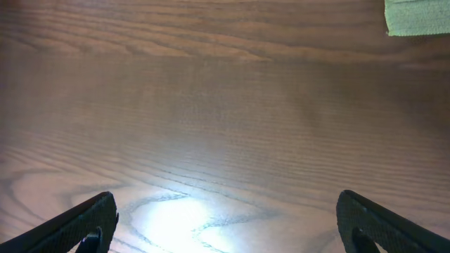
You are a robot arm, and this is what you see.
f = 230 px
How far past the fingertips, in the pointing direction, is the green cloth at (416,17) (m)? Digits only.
0.203
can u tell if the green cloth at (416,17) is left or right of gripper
right
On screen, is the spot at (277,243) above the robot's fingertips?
no
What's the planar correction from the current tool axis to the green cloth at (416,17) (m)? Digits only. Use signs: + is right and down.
0.209, -0.076
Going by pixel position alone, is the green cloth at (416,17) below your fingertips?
no
